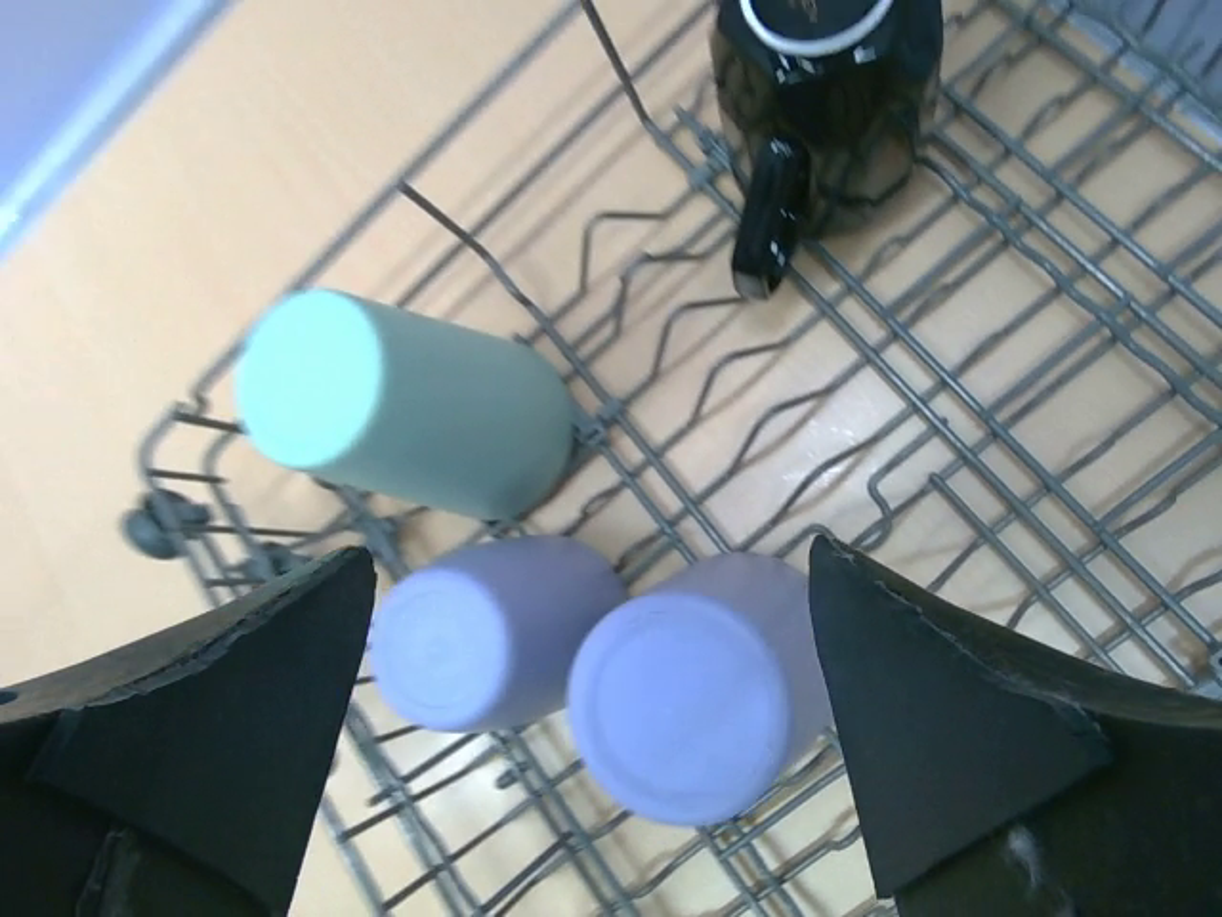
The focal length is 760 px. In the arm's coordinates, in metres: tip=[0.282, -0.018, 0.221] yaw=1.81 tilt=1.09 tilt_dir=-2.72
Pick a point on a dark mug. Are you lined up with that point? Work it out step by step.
Dark mug: pixel (825, 81)
Going straight down, the gripper lands at: (682, 574)
Error right in the image ≈ 0.050 m
Error up in the image ≈ 0.146 m
Image right, in the arm's axes = (cos(yaw), sin(yaw)) = (cos(1.81), sin(1.81)) = (-0.237, 0.972)
Image up, in the arm's axes = (-sin(yaw), cos(yaw)) = (-0.972, -0.237)
Move = error right * image right + error up * image up = 0.050 * (-0.237, 0.972) + 0.146 * (-0.972, -0.237) = (-0.154, 0.014) m
Target = tip + move = (0.282, -0.018) + (-0.154, 0.014) = (0.128, -0.004) m
Distance to move = sqrt((-0.154)^2 + 0.014^2) = 0.155 m
Lined up (within 0.02 m)? 0.155 >= 0.02, so no
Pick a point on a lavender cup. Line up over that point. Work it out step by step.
Lavender cup: pixel (697, 692)
Going straight down, the gripper lands at: (682, 574)
Error right in the image ≈ 0.008 m
Error up in the image ≈ -0.031 m
Image right, in the arm's axes = (cos(yaw), sin(yaw)) = (cos(1.81), sin(1.81)) = (-0.237, 0.972)
Image up, in the arm's axes = (-sin(yaw), cos(yaw)) = (-0.972, -0.237)
Move = error right * image right + error up * image up = 0.008 * (-0.237, 0.972) + (-0.031) * (-0.972, -0.237) = (0.028, 0.015) m
Target = tip + move = (0.282, -0.018) + (0.028, 0.015) = (0.310, -0.003) m
Distance to move = sqrt(0.028^2 + 0.015^2) = 0.032 m
Lined up before the move (within 0.02 m)? 0.032 >= 0.02, so no
